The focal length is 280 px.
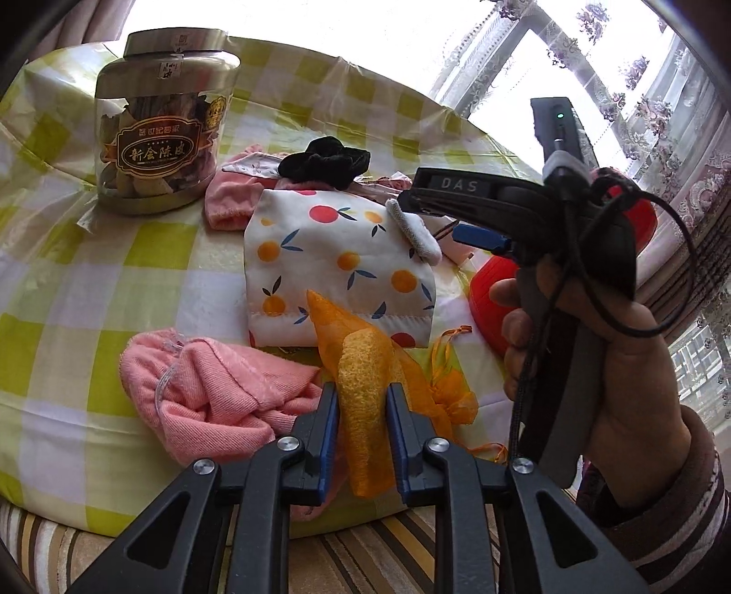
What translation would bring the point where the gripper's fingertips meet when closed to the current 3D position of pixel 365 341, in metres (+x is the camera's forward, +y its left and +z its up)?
(0.000, -0.003, 0.023)

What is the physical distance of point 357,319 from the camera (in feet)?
0.48

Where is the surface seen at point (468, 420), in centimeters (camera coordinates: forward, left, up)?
(18.1, -7.7, -7.5)

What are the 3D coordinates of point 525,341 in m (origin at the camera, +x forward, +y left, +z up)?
(0.130, -0.087, -0.014)

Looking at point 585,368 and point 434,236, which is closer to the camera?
point 585,368

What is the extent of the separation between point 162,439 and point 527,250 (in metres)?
0.18

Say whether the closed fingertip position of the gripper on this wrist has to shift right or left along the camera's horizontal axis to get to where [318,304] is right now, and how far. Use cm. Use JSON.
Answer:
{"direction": "left", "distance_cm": 2.3}

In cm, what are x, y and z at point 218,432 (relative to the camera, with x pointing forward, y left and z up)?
(9.1, 5.4, -4.4)

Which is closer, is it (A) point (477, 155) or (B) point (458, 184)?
(B) point (458, 184)

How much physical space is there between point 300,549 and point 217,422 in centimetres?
8.6

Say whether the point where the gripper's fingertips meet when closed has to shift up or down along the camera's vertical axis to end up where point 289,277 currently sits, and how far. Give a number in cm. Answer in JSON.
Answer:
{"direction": "up", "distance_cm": 5.9}

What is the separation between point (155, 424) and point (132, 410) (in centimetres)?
4.9

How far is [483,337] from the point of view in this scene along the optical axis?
27.7 centimetres

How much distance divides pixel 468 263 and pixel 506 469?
1.100 feet

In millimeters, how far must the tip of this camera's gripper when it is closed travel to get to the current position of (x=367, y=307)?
62

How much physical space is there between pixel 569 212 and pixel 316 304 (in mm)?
133

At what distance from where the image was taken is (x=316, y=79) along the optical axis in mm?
366

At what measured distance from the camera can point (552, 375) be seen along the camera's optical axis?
11.0 centimetres

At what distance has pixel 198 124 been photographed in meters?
0.16

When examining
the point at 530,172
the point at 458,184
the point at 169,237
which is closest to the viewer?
the point at 458,184

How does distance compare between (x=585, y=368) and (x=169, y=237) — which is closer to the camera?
(x=585, y=368)

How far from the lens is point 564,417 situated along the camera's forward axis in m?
0.10

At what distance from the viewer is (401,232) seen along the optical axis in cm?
19.3

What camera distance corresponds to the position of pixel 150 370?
0.313 feet

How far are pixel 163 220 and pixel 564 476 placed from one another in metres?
0.33

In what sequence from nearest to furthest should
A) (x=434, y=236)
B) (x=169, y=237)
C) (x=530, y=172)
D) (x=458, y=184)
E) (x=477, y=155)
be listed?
1. (x=458, y=184)
2. (x=169, y=237)
3. (x=434, y=236)
4. (x=530, y=172)
5. (x=477, y=155)

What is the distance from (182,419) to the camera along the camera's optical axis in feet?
0.28
